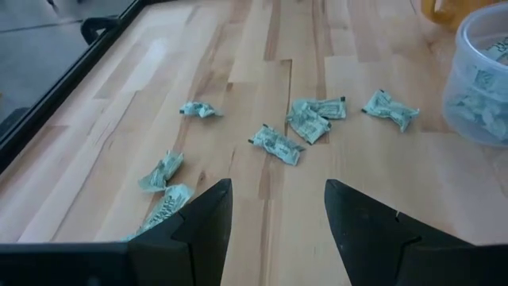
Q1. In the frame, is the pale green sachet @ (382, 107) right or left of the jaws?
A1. Right.

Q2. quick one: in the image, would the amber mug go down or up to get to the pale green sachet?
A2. Down.

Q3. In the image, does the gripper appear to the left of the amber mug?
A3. Yep.

